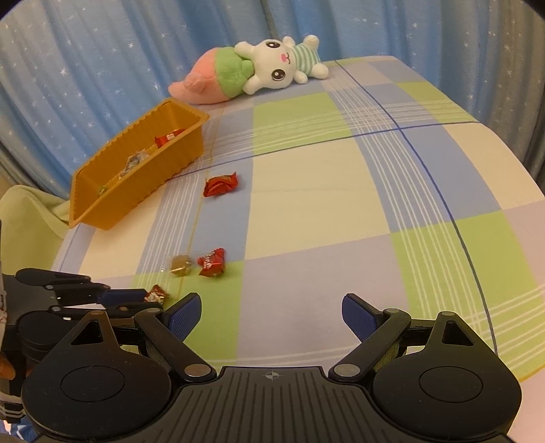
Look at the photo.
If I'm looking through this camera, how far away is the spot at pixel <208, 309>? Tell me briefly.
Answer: Approximately 0.233 meters.
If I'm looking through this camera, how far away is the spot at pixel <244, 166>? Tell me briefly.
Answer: Approximately 0.351 meters.
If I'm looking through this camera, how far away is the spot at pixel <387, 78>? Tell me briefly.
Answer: Approximately 0.427 meters.
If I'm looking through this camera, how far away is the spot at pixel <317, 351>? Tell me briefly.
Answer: Approximately 0.184 meters.
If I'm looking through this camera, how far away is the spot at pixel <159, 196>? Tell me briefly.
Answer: Approximately 0.368 meters.
